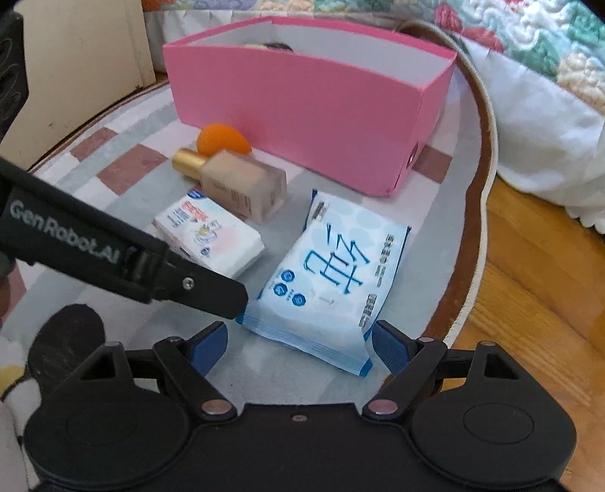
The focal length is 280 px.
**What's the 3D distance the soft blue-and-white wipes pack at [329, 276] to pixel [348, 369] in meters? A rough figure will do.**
From the soft blue-and-white wipes pack at [329, 276] to pixel [348, 369] it is 0.06 meters.

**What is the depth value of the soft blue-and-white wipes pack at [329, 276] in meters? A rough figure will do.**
Looking through the camera, the soft blue-and-white wipes pack at [329, 276] is about 0.17 meters away.

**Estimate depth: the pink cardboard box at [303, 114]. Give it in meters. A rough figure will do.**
The range from the camera to the pink cardboard box at [303, 114] is 0.20 meters.

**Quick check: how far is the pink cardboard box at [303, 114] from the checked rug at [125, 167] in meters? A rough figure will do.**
The Euclidean distance from the pink cardboard box at [303, 114] to the checked rug at [125, 167] measures 0.20 meters.

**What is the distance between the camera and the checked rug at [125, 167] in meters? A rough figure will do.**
From where the picture was taken, the checked rug at [125, 167] is about 0.26 meters away.

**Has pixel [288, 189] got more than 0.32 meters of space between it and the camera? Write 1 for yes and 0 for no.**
0

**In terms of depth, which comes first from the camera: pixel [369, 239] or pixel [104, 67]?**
Of pixel [369, 239] and pixel [104, 67], the shallower in depth is pixel [369, 239].

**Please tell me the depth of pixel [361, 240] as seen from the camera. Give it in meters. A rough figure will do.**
Along the camera's viewing axis, pixel [361, 240] is 0.19 meters out.

